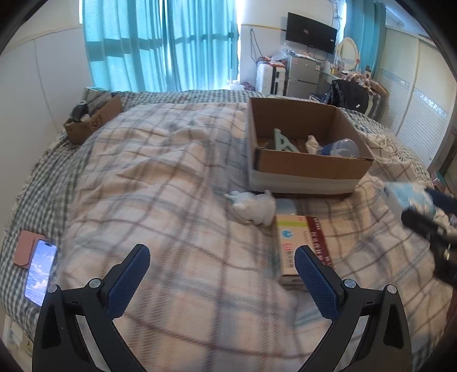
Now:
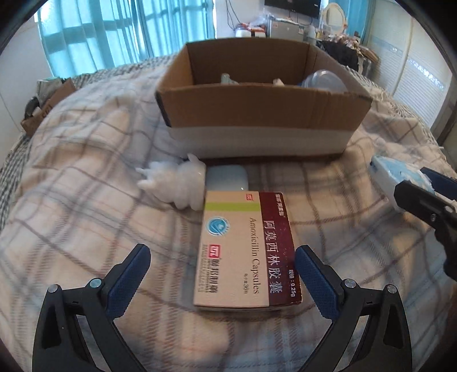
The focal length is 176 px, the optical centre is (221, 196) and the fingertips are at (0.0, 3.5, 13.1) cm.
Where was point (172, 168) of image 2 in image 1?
[253, 197]
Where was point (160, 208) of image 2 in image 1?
[243, 223]
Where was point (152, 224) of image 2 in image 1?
[241, 233]
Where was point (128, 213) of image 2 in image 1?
[227, 225]
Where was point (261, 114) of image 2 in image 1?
[310, 170]
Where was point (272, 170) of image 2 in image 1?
[309, 203]
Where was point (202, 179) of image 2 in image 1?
[274, 206]
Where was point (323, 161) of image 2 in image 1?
[339, 198]
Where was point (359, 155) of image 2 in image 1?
[363, 193]
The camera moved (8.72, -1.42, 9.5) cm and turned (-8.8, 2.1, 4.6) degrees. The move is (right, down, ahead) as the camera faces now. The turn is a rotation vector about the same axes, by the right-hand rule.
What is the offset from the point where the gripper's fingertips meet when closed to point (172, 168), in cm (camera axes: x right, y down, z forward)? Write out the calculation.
In image 1: (253, 197)
Lens distortion: small
Without the rotation = (253, 197) rotated by (8.8, -2.1, -4.6) degrees = (246, 168)
Parallax in x = 246 - 172 = 74 px
Pixels from centre = 246 - 221 = 25 px
Depth = (focal length * move right - pixels from centre * move ahead) / parallax = (176 * 8.72 - 25 * 9.5) / 74 = (1534.72 - 237.5) / 74 = 1297.22 / 74 = 17.5 cm
Right of the camera ~ -5.1 cm
Down from the camera ~ -2.9 cm
From the fingertips = (right, down, depth) - fingertips = (-5.1, -2.9, 17.5) - (0.0, 3.5, 13.1) = (-5.1, -6.4, 4.4) cm
Would the fingertips close on that exact spot? no
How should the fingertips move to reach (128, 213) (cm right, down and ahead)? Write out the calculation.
In image 1: (227, 225)
Lens distortion: too large to triangulate
Depth by eye ~ 14.9 cm
Right of the camera ~ -8.7 cm
Down from the camera ~ 1.6 cm
From the fingertips = (right, down, depth) - fingertips = (-8.7, 1.6, 14.9) - (0.0, 3.5, 13.1) = (-8.7, -1.9, 1.8) cm
Would the fingertips close on that exact spot? no
